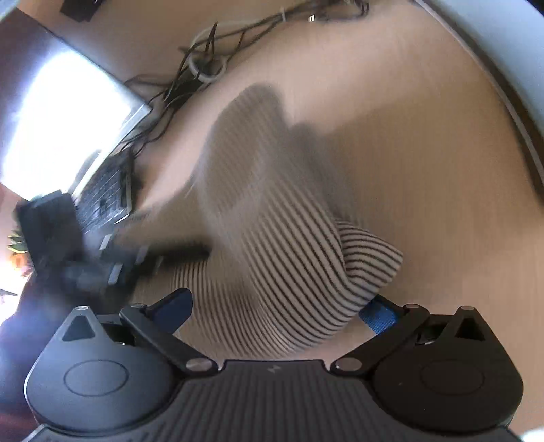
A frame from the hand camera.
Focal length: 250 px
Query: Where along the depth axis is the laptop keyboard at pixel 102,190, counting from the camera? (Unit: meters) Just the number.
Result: 0.477
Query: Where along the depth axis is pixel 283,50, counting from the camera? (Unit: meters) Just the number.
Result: 0.310
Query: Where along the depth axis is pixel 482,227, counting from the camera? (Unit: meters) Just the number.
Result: 0.120
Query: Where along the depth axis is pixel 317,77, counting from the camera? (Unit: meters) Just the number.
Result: 0.249
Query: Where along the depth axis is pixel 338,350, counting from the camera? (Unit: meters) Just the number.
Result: 0.146
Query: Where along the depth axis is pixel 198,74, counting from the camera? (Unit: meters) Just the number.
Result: 0.375
